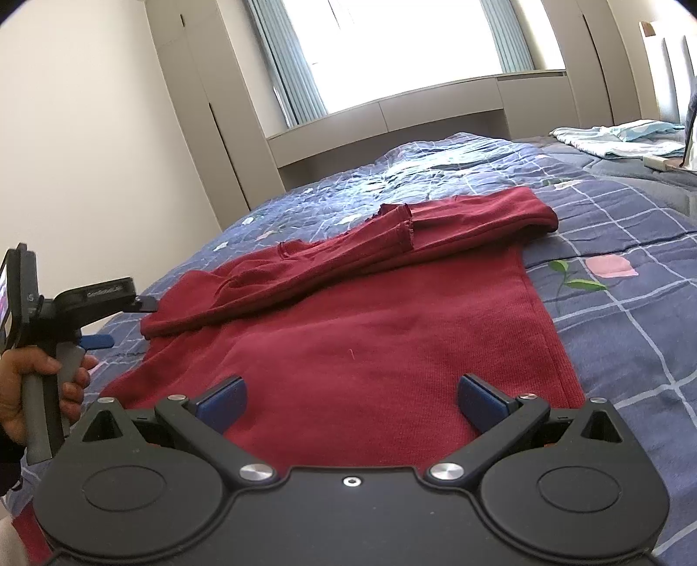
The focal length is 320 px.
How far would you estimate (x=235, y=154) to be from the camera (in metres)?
1.830

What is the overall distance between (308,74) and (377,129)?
0.821 meters

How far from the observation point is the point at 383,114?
1.613 metres

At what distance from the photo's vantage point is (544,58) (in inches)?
55.22

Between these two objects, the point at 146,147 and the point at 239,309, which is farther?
the point at 146,147

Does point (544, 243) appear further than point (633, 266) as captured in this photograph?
Yes

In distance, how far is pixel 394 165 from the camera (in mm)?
1038

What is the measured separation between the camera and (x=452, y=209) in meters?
0.351

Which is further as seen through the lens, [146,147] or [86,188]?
[146,147]

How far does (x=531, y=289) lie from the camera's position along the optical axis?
19.0 cm

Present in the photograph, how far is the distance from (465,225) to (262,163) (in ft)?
6.105

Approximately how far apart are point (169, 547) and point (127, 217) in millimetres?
1804

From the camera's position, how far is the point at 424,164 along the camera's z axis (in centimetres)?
84.9

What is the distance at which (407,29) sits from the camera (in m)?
1.758

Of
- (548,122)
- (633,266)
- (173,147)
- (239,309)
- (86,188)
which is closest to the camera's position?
(633,266)

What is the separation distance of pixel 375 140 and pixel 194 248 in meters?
1.293

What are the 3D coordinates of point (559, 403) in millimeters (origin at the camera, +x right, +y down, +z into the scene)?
(86, 43, 111)

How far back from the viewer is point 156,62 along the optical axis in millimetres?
1478

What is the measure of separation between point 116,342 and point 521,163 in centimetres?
80.7

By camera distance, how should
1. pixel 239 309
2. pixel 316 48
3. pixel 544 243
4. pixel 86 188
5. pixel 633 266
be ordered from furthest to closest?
pixel 316 48 → pixel 86 188 → pixel 239 309 → pixel 544 243 → pixel 633 266

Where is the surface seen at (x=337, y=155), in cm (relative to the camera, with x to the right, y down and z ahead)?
(-10.7, -93.1, 195.1)

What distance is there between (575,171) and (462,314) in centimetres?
42.7

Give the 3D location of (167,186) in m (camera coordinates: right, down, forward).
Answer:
(-1.127, -0.684, 1.645)
